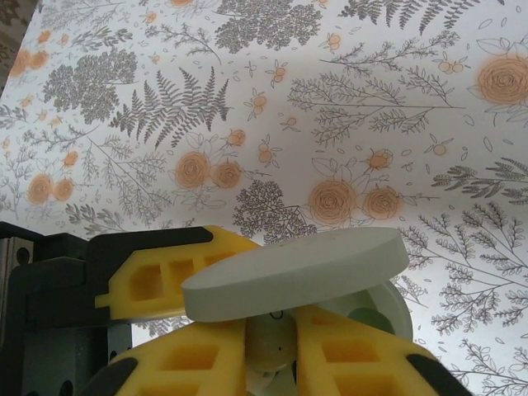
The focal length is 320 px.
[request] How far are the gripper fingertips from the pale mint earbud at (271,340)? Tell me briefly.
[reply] Right now, the pale mint earbud at (271,340) is 9 mm from the gripper tips.
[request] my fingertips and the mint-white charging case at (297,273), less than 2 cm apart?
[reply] no
